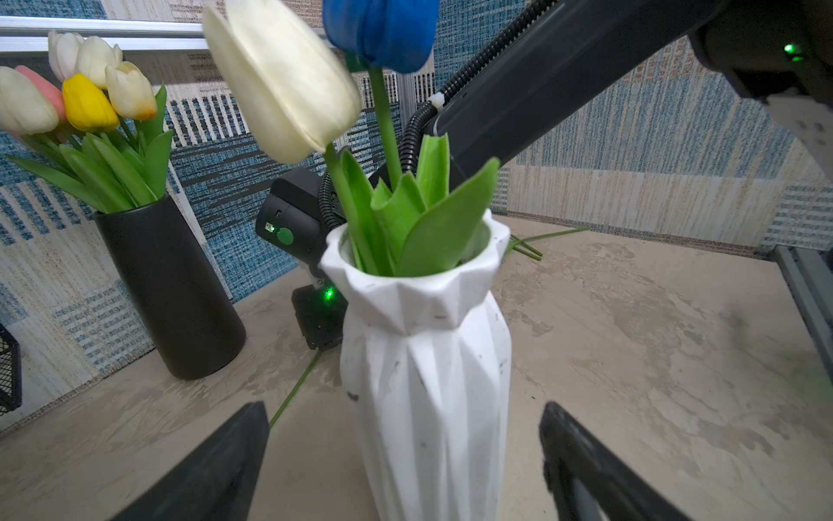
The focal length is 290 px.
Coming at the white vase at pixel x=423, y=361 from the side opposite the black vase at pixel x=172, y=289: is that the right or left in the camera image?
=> right
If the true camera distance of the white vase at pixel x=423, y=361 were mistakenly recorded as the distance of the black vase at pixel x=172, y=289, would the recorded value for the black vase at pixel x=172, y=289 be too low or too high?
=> too low
